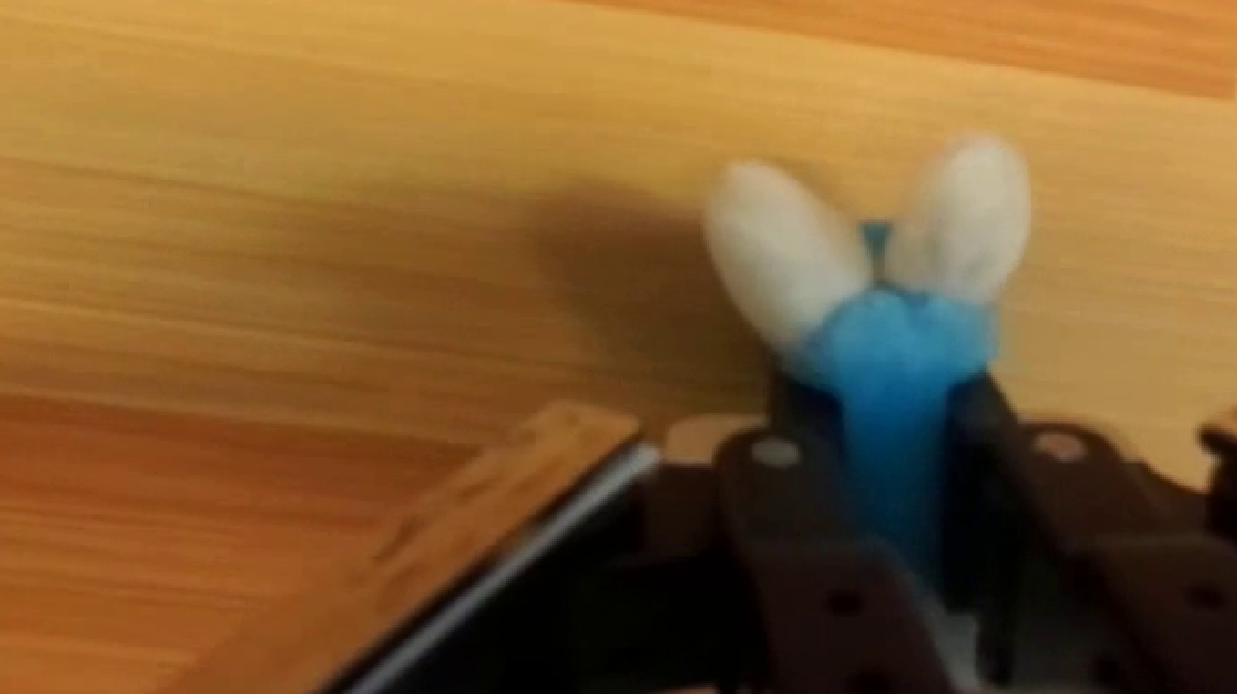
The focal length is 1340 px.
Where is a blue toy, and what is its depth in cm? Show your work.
Pixel: (866, 295)
Opposite edges: (731, 296), (988, 367)
Size in the image = √((988 - 731)² + (367 - 296)²) = 267 px
Actual size ≈ 3.1 cm
Distance = focal length · actual size / size in the image = 1340 · 3.1 / 267 = 15.6 cm
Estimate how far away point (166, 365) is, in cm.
19.3
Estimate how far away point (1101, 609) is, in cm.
10.0
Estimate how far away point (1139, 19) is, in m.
0.191
